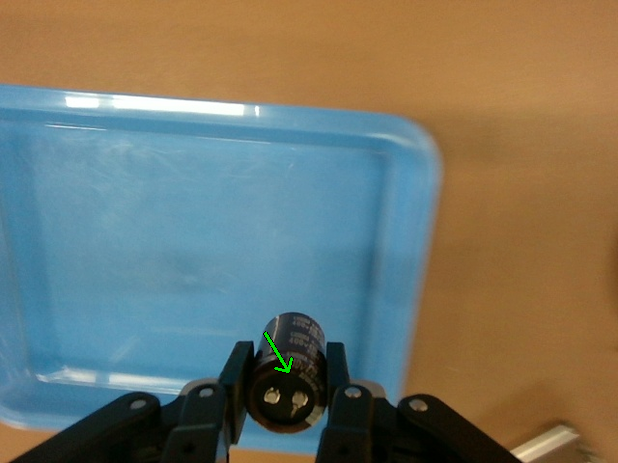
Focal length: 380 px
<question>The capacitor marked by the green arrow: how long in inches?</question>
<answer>1.9 inches.</answer>
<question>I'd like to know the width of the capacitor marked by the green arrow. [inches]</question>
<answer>1.1 inches.</answer>
